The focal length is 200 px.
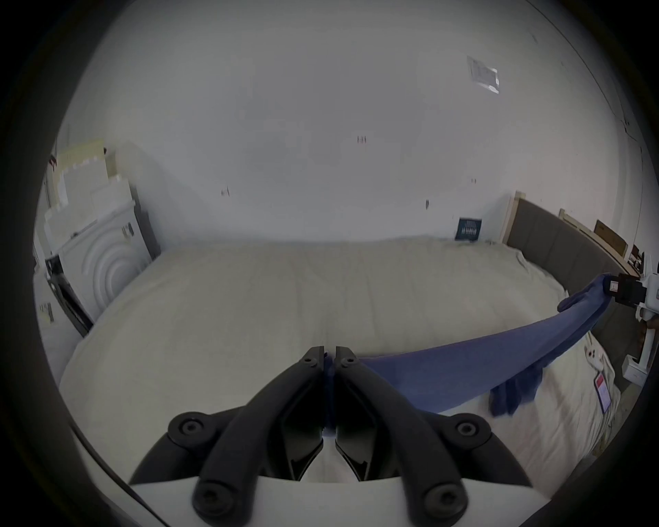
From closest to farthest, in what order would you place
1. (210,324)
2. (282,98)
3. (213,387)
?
1. (213,387)
2. (210,324)
3. (282,98)

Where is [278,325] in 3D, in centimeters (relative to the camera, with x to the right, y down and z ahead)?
(-13.0, 15.7, 47.1)

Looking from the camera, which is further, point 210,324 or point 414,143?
point 414,143

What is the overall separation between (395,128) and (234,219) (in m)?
0.88

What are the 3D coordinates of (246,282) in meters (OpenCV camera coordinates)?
(-0.284, 0.063, 0.626)

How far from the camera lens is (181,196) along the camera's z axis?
2.661 feet

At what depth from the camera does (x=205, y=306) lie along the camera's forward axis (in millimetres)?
518

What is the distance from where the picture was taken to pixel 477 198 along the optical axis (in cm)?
82.8

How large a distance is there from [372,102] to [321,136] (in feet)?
0.88

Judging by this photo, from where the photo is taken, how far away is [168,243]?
957 millimetres

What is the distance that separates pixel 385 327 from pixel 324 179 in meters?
0.66

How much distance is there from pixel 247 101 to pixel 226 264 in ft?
2.36

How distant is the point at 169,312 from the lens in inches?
18.79

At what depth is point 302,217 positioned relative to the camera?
899mm

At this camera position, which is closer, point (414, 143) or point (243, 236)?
point (414, 143)

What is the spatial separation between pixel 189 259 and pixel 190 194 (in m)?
0.35

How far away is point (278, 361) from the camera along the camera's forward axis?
38.1 cm

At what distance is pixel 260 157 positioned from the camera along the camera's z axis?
0.75 meters

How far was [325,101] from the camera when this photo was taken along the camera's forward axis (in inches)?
24.39

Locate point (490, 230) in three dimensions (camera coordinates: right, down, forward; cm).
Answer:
(98.8, -20.6, 92.4)

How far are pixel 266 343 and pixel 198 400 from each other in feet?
0.70

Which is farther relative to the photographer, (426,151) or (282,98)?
(426,151)

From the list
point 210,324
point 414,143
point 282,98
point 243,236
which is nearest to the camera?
point 210,324
